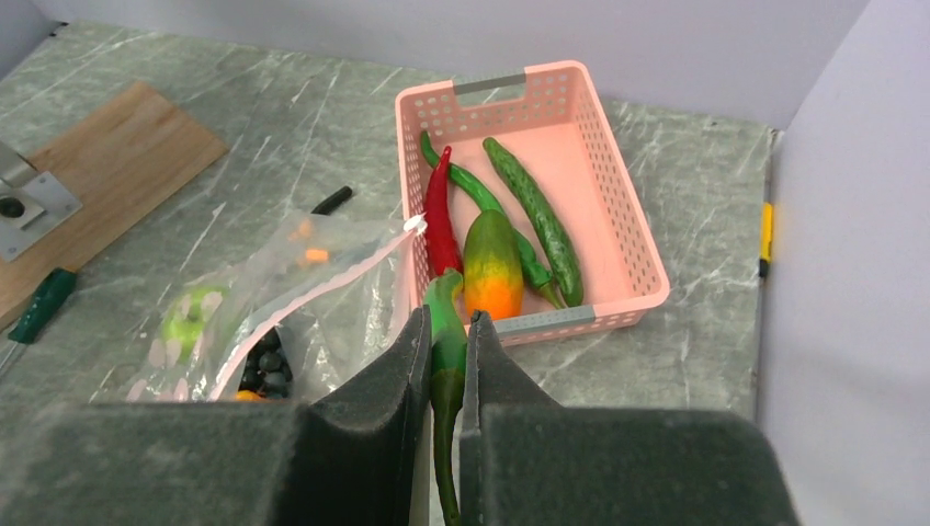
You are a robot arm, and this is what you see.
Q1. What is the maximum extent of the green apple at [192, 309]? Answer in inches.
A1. 2.7 in

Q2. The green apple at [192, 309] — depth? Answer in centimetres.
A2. 41.8 cm

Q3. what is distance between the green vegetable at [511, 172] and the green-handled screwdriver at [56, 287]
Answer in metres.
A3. 0.515 m

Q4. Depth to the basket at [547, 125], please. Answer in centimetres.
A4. 57.9 cm

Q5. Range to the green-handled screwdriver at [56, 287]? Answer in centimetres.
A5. 51.6 cm

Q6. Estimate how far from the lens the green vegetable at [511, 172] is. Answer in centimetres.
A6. 51.8 cm

